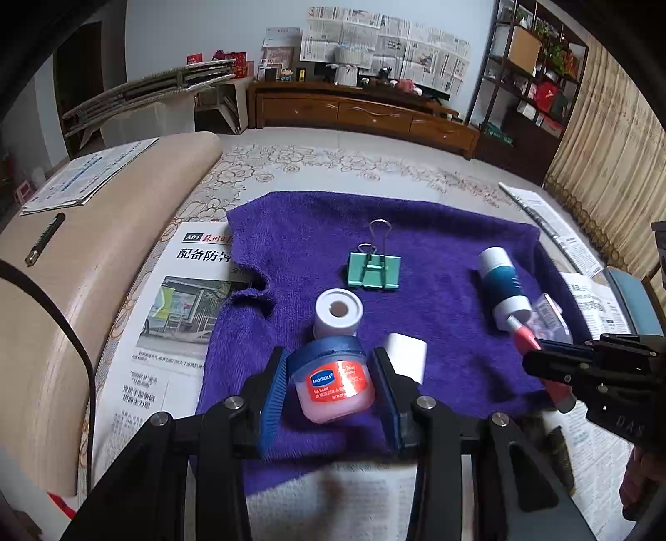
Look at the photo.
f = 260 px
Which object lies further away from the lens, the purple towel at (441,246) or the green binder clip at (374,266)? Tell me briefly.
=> That's the purple towel.
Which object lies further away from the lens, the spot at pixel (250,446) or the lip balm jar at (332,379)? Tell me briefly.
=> That's the lip balm jar at (332,379).
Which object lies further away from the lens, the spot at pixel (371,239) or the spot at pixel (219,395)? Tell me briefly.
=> That's the spot at pixel (371,239).
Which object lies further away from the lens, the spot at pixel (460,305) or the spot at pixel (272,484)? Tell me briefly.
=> That's the spot at pixel (460,305).
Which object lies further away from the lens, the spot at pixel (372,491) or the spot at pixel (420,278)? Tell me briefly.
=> That's the spot at pixel (420,278).
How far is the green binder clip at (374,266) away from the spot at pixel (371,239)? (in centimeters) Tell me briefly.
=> About 5.2 centimeters.
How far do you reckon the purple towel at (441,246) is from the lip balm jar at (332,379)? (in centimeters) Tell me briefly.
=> ~20.8 centimeters
